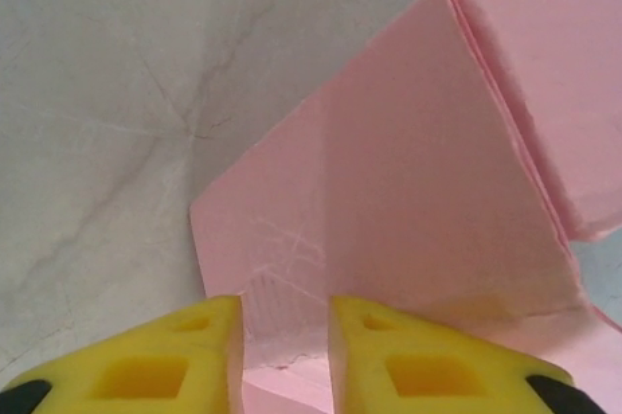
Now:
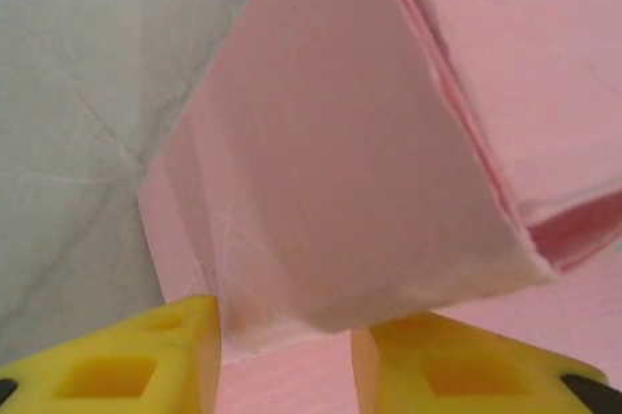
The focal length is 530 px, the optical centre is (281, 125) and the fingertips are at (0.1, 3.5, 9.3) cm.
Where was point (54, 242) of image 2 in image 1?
[106, 183]
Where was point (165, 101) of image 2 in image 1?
[210, 67]
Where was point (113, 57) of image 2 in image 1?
[170, 20]
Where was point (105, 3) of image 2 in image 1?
out of view
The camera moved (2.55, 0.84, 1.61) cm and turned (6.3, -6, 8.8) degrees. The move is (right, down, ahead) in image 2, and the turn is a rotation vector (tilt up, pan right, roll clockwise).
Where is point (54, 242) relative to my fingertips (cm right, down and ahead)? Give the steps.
In image 1: (106, 183)
Lens distortion: small
With the camera's turn undone = (106, 183) rotated by (-6.3, 6, -8.8) degrees = (178, 262)
Parallax in x = 178 − 54 = 124 px
Pixels from centre = 178 − 281 = -103 px
Depth = (focal length × move right − pixels from centre × move ahead) / parallax = (530 × 2.55 − (-103) × 1.61) / 124 = (1351.5 − (-165.83)) / 124 = 1517.33 / 124 = 12.2 cm
Right of the camera = (x − centre x) × depth / focal length = (54 − 281) × 12.2 / 530 = -5.2 cm
Down from the camera = (y − centre y) × depth / focal length = (242 − 125) × 12.2 / 530 = 2.7 cm
From the fingertips = (right, down, depth) − fingertips = (-5.2, 2.7, 12.2) − (0.1, 3.5, 9.3) = (-5.3, -0.8, 2.9) cm
If I closed now, would that point be between the fingertips? no
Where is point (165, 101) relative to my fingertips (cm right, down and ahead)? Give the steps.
In image 1: (210, 67)
Lens distortion: small
With the camera's turn undone = (210, 67) rotated by (-6.3, 6, -8.8) degrees = (263, 133)
Parallax in x = 263 − 165 = 98 px
Pixels from centre = 263 − 281 = -18 px
Depth = (focal length × move right − pixels from centre × move ahead) / parallax = (530 × 2.55 − (-18) × 1.61) / 98 = (1351.5 − (-28.98)) / 98 = 1380.48 / 98 = 14.1 cm
Right of the camera = (x − centre x) × depth / focal length = (165 − 281) × 14.1 / 530 = -3.1 cm
Down from the camera = (y − centre y) × depth / focal length = (101 − 125) × 14.1 / 530 = -0.6 cm
From the fingertips = (right, down, depth) − fingertips = (-3.1, -0.6, 14.1) − (0.1, 3.5, 9.3) = (-3.2, -4.1, 4.8) cm
If I closed now, would that point be between the fingertips? no
